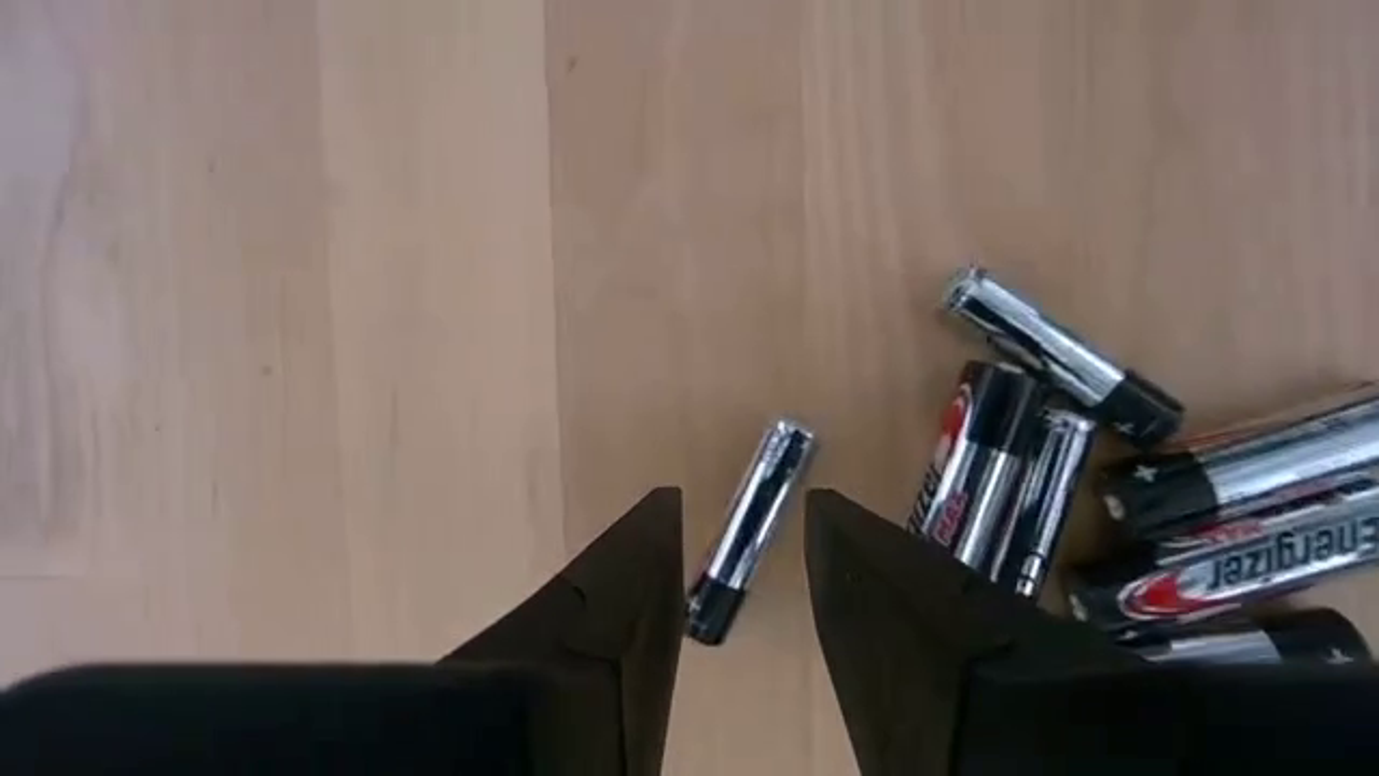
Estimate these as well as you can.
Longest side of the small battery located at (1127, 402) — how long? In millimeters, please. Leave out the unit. 43
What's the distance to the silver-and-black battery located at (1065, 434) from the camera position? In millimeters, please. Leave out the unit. 115
